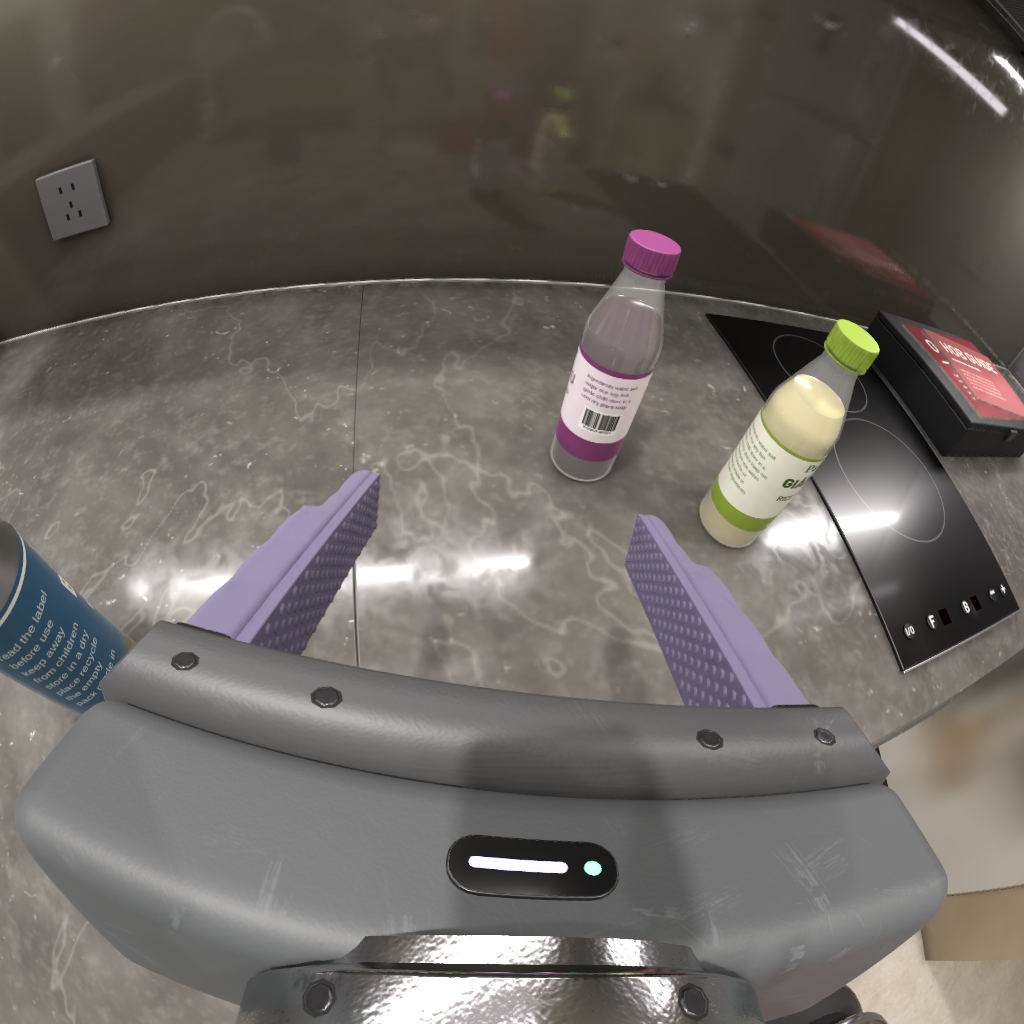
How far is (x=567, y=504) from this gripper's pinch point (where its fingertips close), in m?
0.215

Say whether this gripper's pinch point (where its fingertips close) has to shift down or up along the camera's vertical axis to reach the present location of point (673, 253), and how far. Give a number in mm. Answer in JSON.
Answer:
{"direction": "up", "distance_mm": 158}

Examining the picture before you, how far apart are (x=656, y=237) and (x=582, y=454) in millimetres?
178

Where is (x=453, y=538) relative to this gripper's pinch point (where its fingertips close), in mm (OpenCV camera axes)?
(-42, 16, 177)

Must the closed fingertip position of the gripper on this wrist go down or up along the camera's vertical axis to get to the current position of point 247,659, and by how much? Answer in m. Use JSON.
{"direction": "down", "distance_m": 0.019}

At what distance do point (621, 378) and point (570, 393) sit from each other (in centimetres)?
5.0

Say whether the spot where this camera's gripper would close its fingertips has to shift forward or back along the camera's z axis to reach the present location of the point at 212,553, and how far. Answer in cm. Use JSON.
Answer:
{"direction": "forward", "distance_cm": 13.8}

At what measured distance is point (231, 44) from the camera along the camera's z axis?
0.296m

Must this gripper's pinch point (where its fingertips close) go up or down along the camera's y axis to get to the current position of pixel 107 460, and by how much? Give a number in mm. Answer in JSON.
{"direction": "up", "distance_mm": 52}

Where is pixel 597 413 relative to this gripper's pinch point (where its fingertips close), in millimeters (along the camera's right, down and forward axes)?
(64, -75, 159)

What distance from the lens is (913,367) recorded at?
1.961ft

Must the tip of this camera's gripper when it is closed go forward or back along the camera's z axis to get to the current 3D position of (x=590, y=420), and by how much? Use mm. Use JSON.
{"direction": "forward", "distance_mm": 166}

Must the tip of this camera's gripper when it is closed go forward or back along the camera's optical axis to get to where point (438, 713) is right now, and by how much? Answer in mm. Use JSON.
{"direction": "back", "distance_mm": 139}

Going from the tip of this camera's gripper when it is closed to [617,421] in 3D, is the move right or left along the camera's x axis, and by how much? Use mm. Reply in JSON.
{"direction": "right", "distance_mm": 80}

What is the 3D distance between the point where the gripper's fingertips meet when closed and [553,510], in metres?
0.207

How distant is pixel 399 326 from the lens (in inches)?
20.81

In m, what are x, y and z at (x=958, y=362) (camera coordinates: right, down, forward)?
(0.731, -0.245, 0.596)

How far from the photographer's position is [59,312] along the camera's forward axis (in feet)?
1.518

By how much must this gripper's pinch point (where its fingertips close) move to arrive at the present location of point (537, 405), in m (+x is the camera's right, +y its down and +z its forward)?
(0.026, -0.104, 0.273)

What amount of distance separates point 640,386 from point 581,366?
0.144ft
